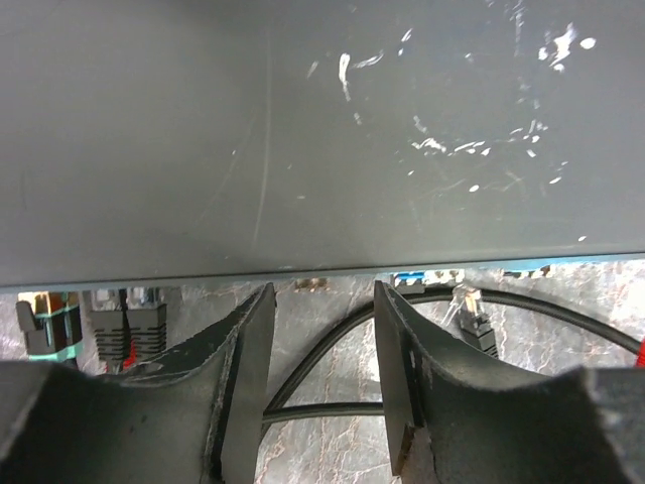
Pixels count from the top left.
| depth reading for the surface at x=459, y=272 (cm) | 19 |
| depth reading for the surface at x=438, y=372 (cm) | 7 |
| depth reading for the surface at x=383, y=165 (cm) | 14 |
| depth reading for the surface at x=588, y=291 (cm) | 19 |
